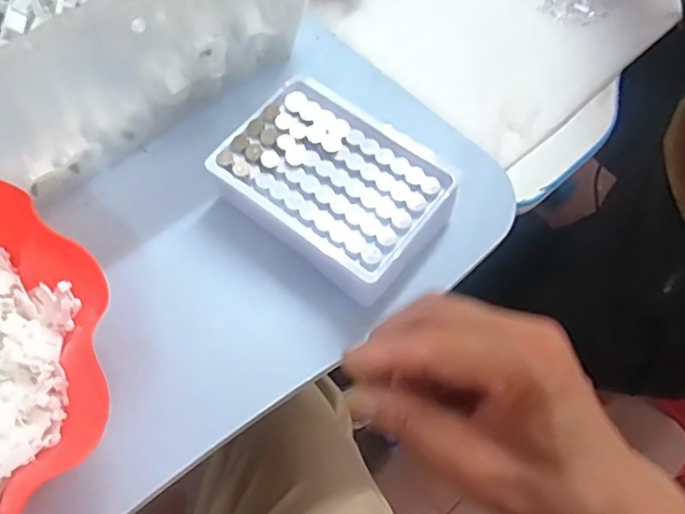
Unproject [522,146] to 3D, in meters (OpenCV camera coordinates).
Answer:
(0.145, -0.090, 0.548)

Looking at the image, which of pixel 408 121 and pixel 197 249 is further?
pixel 408 121

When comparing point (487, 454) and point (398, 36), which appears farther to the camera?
point (398, 36)

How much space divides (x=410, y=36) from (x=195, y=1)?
235 millimetres

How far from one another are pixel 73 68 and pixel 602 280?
48.8cm

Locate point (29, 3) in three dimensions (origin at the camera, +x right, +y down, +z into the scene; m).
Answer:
(-0.237, -0.191, 0.446)

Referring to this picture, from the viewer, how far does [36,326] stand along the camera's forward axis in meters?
0.309

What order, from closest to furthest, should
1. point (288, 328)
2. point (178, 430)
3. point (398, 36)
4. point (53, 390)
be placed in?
1. point (53, 390)
2. point (178, 430)
3. point (288, 328)
4. point (398, 36)

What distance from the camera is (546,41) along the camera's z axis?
1.960 feet

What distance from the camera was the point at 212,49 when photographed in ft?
1.308

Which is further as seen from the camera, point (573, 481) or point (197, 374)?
point (197, 374)

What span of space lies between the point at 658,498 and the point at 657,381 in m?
0.377

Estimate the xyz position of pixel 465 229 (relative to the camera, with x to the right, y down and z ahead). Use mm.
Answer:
(78, -17, 426)

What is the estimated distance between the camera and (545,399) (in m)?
0.244

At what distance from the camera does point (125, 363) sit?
1.150 feet

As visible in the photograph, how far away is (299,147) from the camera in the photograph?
0.390 m

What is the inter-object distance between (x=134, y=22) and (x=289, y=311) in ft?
0.734

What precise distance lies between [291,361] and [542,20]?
1.373 ft

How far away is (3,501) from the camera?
0.262m

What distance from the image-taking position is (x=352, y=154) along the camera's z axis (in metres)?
0.394

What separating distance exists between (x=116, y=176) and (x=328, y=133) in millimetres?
147

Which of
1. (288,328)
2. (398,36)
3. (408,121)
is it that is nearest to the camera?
(288,328)

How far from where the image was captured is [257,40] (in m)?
0.436
